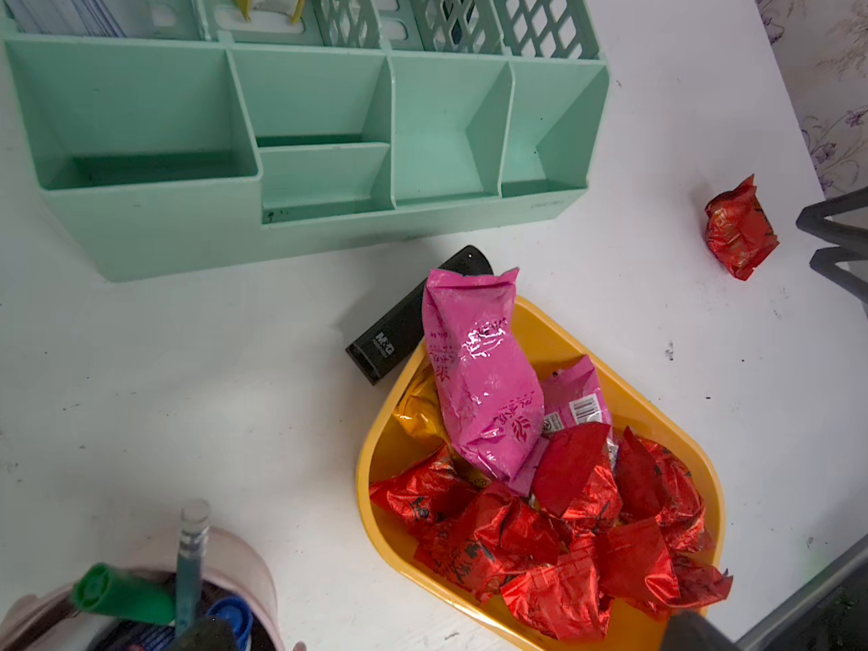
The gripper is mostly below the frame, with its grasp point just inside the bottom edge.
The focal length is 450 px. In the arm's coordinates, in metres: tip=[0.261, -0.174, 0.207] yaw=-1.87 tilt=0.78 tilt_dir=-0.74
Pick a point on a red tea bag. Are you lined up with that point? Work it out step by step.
Red tea bag: at (556, 598)
Spot straight below the gripper: (323, 538)
Error right in the image ≈ 0.115 m
Error up in the image ≈ -0.026 m
Image right, in the arm's axes = (cos(yaw), sin(yaw)) = (cos(-1.87), sin(-1.87)) = (-0.295, -0.956)
Image up, in the arm's axes = (-sin(yaw), cos(yaw)) = (0.956, -0.295)
Move = error right × image right + error up × image up = 0.115 × (-0.295, -0.956) + (-0.026) × (0.956, -0.295) = (-0.059, -0.102) m
Target = tip + move = (0.261, -0.174) + (-0.059, -0.102) = (0.202, -0.276) m
Distance to move = √((-0.059)² + (-0.102)²) = 0.118 m
Lined up (within 0.02 m)? 0.118 ≥ 0.02, so no
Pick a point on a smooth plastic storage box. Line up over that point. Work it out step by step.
Smooth plastic storage box: at (322, 95)
Spot straight below the gripper: (323, 538)
Error right in the image ≈ -0.024 m
Error up in the image ≈ 0.232 m
Image right, in the arm's axes = (cos(yaw), sin(yaw)) = (cos(-1.87), sin(-1.87)) = (-0.295, -0.956)
Image up, in the arm's axes = (-sin(yaw), cos(yaw)) = (0.956, -0.295)
Move = error right × image right + error up × image up = -0.024 × (-0.295, -0.956) + 0.232 × (0.956, -0.295) = (0.229, -0.045) m
Target = tip + move = (0.261, -0.174) + (0.229, -0.045) = (0.490, -0.219) m
Distance to move = √(0.229² + (-0.045)²) = 0.233 m
Lined up before moving (within 0.02 m)? 0.233 ≥ 0.02, so no
